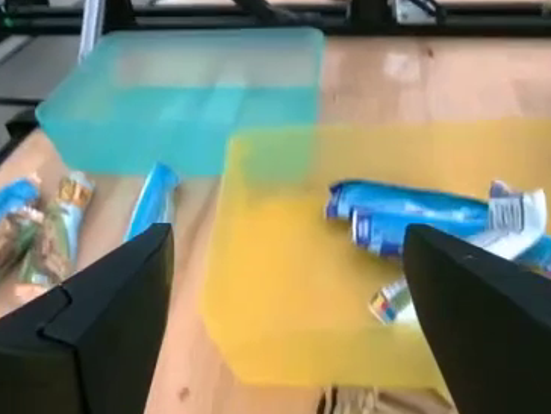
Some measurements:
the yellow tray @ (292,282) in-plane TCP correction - 1 in to the right, 6 in down.
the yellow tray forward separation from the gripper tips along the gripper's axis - 8 in.
